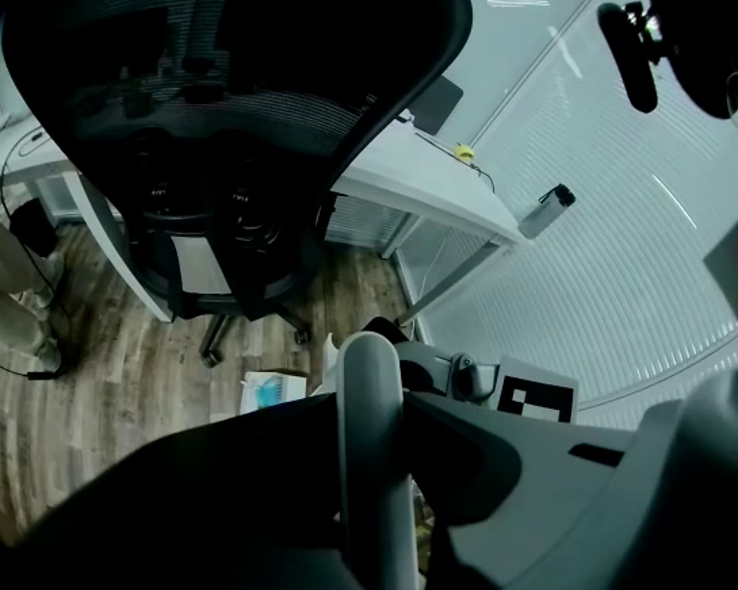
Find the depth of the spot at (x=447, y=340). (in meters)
0.992m
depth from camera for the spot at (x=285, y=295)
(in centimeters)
51.4cm
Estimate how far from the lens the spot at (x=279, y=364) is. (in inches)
32.5in
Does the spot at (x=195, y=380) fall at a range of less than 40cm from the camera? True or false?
False
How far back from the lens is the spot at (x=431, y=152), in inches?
23.8in
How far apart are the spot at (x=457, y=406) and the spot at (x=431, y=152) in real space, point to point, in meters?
0.778m
